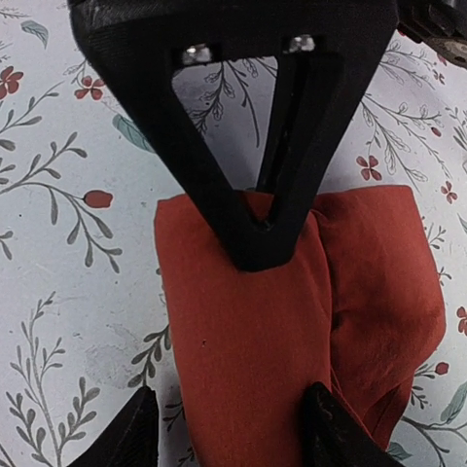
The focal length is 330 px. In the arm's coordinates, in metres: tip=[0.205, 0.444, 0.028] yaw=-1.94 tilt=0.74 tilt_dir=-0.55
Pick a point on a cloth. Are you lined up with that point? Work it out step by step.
Cloth: pixel (347, 316)
Where the gripper would land, going straight down: (229, 400)
Offset right in the image ≈ 0.045 m
Offset up in the image ≈ 0.024 m
Image right, in the arm's axes = (cos(yaw), sin(yaw)) = (cos(-1.94), sin(-1.94)) = (-0.361, -0.933)
Image up, in the arm's axes = (-sin(yaw), cos(yaw)) = (0.933, -0.361)
Move = offset right × image right + offset up × image up = 0.045 × (-0.361, -0.933) + 0.024 × (0.933, -0.361) = (0.006, -0.051) m
Goal = tip + move = (0.205, 0.444) + (0.006, -0.051) = (0.211, 0.393) m
Length of the move = √(0.006² + (-0.051)²) = 0.051 m
Lined up (within 0.02 m)? 0.051 ≥ 0.02, so no
